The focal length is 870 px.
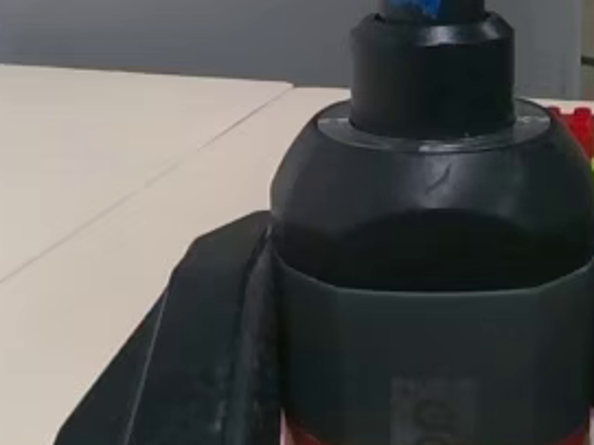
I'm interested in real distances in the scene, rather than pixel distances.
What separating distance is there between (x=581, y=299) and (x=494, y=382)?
0.01m

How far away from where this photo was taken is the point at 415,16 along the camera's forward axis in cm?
7.9

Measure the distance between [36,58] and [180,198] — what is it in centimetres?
42.3

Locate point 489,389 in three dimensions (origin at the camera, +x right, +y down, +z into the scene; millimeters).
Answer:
(18, 15, 78)

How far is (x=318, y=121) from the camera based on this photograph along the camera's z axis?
0.289 ft

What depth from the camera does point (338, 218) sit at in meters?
0.08

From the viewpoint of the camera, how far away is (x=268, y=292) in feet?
0.27

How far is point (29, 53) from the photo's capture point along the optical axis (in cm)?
81.7

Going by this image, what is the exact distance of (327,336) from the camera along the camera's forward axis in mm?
82

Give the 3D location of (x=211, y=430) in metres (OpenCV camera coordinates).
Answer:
(-0.006, 0.015, 0.065)

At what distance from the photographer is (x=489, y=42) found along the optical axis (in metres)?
0.08

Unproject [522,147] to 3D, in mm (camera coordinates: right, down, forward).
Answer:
(21, -7, 78)

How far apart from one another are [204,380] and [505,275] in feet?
0.09

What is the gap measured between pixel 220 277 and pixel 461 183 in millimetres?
24

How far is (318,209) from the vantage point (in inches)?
3.16

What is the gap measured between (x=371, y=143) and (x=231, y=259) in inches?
0.68

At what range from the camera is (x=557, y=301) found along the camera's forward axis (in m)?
0.08
